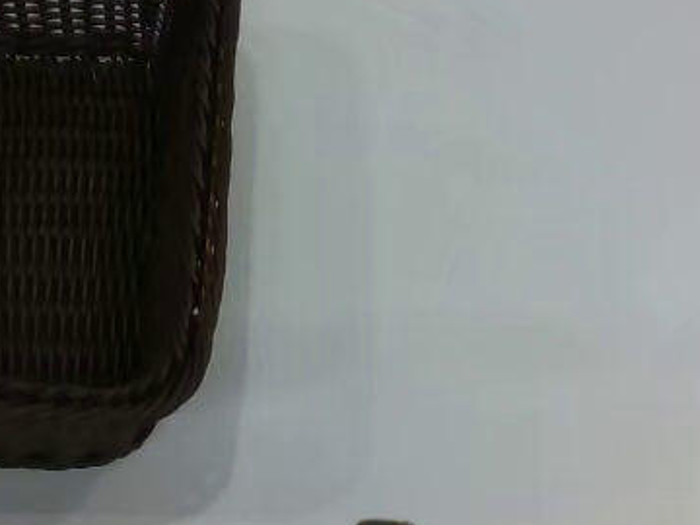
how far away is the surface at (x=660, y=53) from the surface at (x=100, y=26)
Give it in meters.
0.31 m
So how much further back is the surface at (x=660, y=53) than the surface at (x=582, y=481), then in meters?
0.16 m
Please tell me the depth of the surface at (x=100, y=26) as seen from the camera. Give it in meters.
0.65 m
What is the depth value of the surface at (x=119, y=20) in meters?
0.65 m
